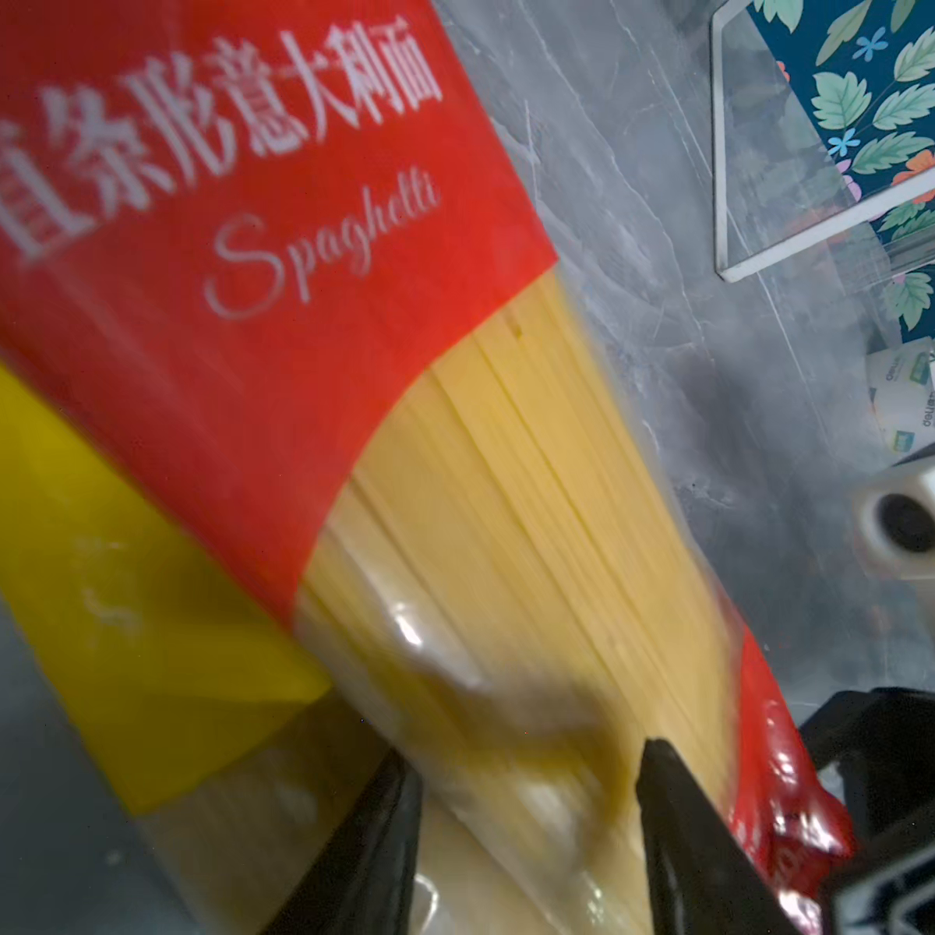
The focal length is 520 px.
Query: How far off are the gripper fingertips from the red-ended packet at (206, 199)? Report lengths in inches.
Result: About 3.7 inches
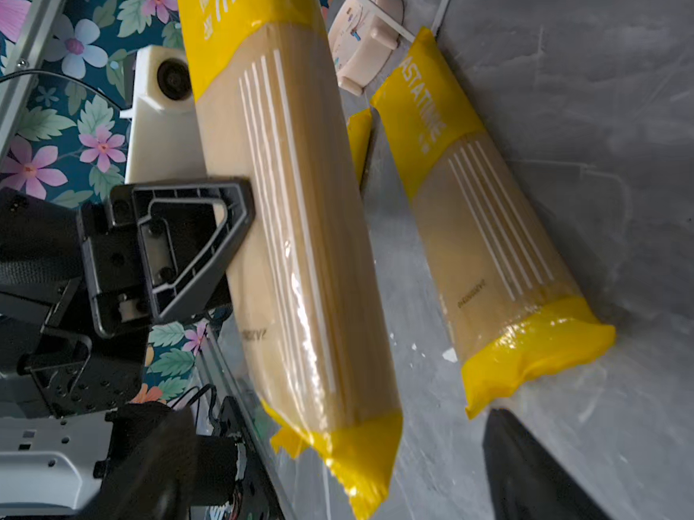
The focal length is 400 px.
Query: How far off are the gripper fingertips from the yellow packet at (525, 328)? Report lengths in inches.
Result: About 5.8 inches
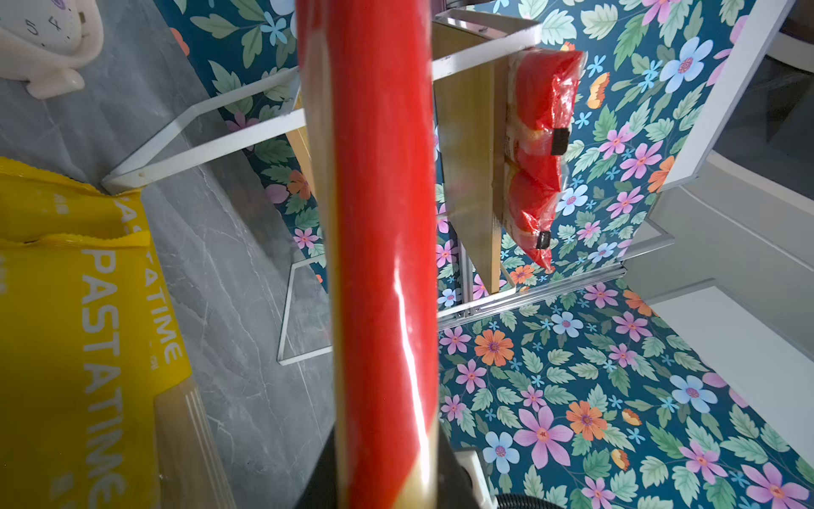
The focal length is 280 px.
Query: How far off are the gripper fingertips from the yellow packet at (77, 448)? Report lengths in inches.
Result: About 6.5 inches
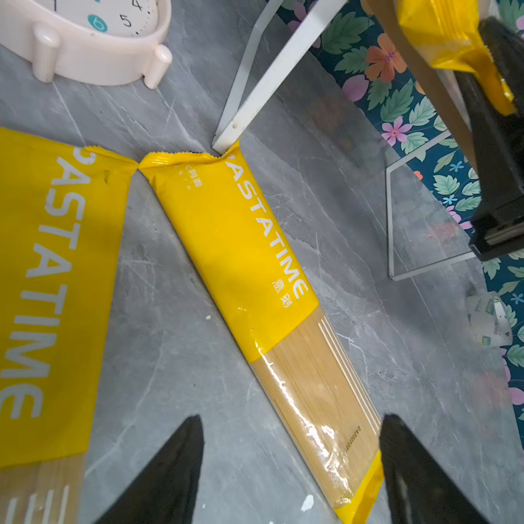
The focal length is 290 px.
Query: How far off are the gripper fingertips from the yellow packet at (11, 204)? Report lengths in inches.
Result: About 6.1 inches
